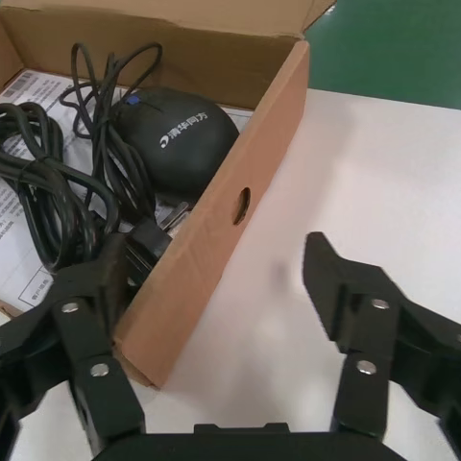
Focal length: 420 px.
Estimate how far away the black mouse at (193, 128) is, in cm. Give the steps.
Physical span ~ 5.1 cm
Endpoints: (143, 160), (223, 110)
Apparent span = sqrt((223 - 143)**2 + (160 - 110)**2) = 94 px
Distance = focal length * physical span / apparent span = 420 * 5.1 / 94 = 22.8 cm
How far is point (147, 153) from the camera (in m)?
0.21
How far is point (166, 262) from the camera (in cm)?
14.9
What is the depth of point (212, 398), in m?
0.18
